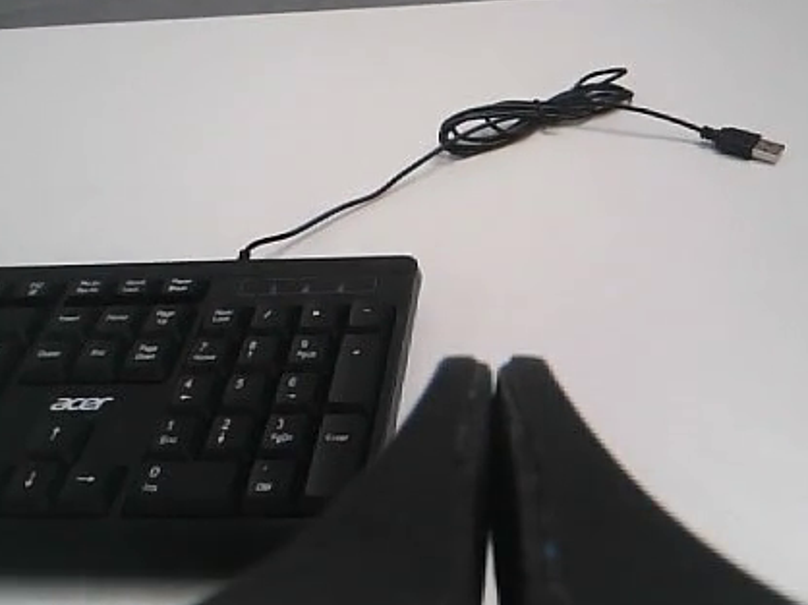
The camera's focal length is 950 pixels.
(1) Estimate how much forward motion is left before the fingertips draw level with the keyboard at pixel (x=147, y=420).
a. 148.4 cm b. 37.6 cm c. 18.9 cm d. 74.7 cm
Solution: c. 18.9 cm
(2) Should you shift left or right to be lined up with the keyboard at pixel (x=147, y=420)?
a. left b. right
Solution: a. left
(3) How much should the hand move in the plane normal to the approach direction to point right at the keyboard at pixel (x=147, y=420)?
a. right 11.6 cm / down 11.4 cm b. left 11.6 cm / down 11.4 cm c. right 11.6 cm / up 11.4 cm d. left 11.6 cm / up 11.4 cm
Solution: b. left 11.6 cm / down 11.4 cm
